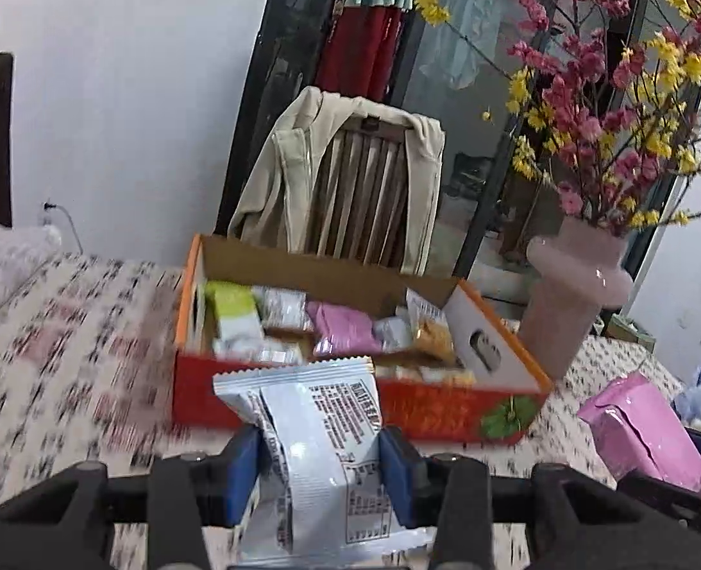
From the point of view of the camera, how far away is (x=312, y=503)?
119mm

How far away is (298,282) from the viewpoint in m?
0.539

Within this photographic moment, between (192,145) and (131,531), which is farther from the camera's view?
(192,145)

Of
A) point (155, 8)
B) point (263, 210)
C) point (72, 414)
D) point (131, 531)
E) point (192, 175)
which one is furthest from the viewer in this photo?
point (192, 175)

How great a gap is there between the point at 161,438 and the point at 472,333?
14.07 inches

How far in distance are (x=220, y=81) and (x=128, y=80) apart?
0.334 metres

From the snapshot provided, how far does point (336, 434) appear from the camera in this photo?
0.129m

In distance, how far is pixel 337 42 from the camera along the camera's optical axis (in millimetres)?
1247

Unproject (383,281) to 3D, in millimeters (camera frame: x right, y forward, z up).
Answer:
(39, 561, 4)

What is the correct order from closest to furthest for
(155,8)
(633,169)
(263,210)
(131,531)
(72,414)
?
(131,531)
(72,414)
(633,169)
(263,210)
(155,8)

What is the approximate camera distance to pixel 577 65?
1.412 feet

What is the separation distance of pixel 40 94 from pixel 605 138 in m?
1.334

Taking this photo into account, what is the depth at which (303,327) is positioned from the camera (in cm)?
47.8

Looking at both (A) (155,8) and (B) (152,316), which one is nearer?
(B) (152,316)

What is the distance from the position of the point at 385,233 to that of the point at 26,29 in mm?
1141

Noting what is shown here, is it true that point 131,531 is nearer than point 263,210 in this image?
Yes

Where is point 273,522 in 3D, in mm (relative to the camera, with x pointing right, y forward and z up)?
(-20, 118, -64)

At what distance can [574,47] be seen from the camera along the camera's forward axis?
42.9 cm

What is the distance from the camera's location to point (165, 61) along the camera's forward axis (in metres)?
1.476

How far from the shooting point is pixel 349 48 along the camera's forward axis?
4.077 ft

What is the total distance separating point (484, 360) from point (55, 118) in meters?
1.399

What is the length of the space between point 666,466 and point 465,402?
0.208 m

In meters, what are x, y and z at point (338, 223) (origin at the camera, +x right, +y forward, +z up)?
(-0.030, 1.289, 0.167)
